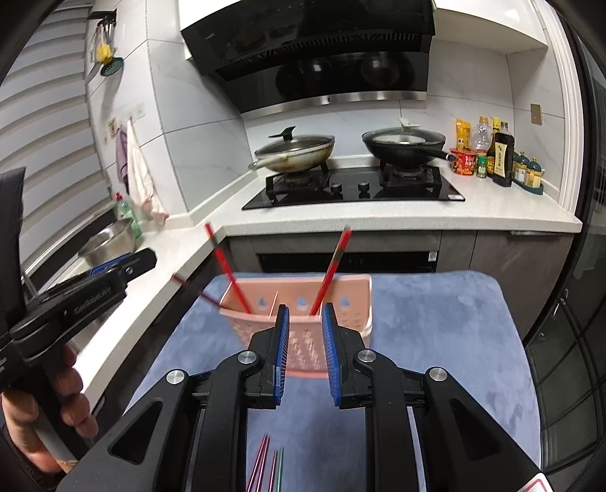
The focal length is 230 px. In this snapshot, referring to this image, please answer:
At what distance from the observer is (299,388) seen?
315mm

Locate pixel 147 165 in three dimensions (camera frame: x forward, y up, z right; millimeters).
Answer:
(678, 330, -581)

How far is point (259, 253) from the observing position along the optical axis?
78.6cm

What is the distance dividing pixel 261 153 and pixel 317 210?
36.6 centimetres

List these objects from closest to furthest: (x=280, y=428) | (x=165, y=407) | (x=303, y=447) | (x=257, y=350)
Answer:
(x=165, y=407)
(x=257, y=350)
(x=303, y=447)
(x=280, y=428)

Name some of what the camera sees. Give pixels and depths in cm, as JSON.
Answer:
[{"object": "holder", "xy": [352, 298], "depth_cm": 30.0}, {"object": "red chopstick", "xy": [333, 265], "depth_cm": 27.0}]

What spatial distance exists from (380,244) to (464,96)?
91.3cm

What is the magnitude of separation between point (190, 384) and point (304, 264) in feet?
2.325

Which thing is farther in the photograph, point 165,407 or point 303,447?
point 303,447

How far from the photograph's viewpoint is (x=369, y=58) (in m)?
0.659

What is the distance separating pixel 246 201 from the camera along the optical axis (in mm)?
903

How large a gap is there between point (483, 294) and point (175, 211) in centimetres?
96.2

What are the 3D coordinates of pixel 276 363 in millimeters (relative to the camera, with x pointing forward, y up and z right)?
(78, -40, -10)

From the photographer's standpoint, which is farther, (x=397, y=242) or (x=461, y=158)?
(x=461, y=158)

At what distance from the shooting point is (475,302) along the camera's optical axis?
1.181 ft

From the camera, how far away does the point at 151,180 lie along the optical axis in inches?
27.84

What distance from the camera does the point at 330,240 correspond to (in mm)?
690

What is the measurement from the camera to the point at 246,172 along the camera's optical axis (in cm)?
115.3
